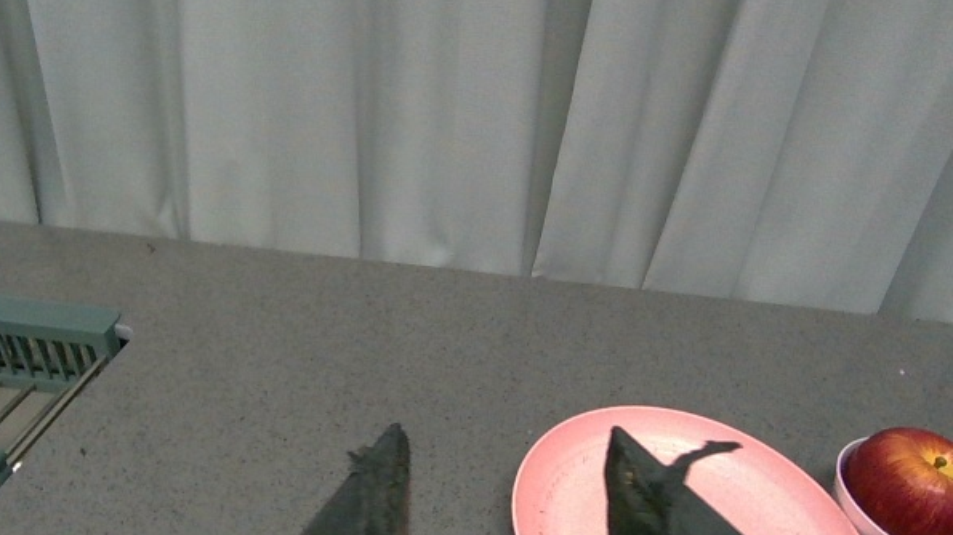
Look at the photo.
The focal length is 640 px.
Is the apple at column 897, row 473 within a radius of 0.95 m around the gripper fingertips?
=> Yes.
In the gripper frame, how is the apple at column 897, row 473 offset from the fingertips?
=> 0.289 m right, then 0.219 m down, then 0.232 m forward.
